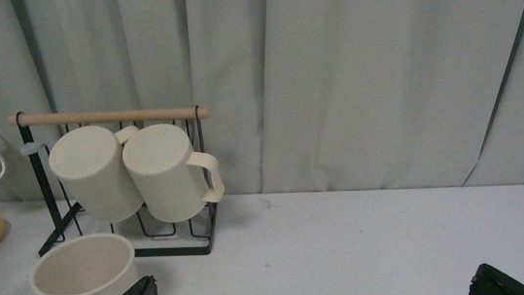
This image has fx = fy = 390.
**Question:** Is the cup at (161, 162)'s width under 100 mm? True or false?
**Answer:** True.

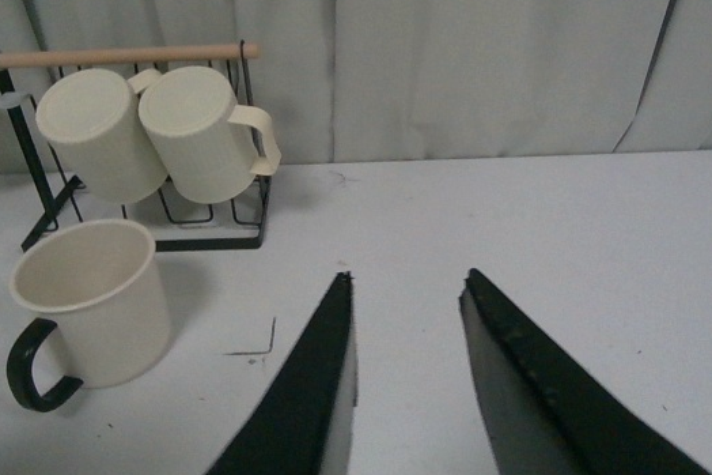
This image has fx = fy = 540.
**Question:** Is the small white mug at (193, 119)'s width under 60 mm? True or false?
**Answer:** False.

